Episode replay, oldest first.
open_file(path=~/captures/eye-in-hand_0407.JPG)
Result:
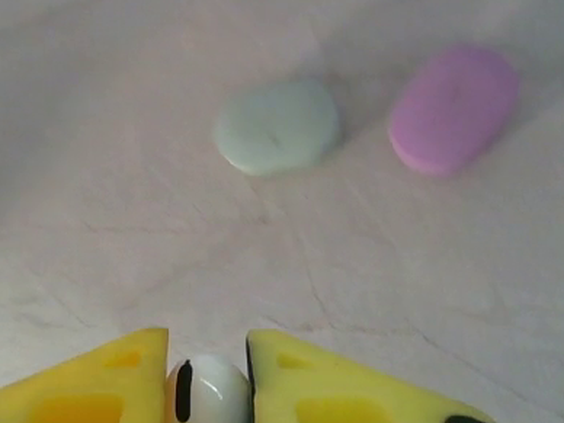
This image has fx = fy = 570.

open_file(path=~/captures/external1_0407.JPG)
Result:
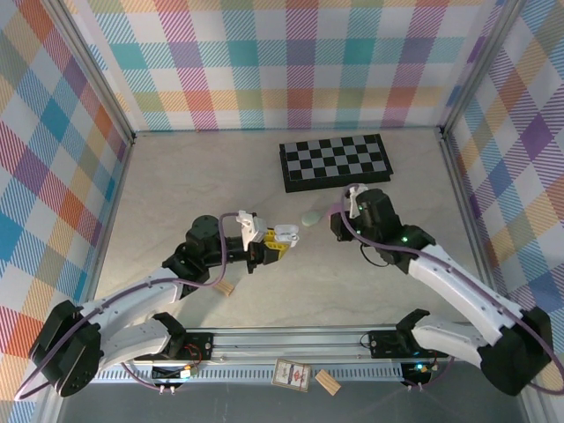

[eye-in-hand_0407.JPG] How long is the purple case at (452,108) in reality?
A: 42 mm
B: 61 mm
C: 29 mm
B

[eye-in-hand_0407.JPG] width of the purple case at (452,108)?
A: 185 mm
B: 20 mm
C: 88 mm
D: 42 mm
D

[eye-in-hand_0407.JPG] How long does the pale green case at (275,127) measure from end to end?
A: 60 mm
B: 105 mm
A

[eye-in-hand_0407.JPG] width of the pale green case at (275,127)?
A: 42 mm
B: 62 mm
A

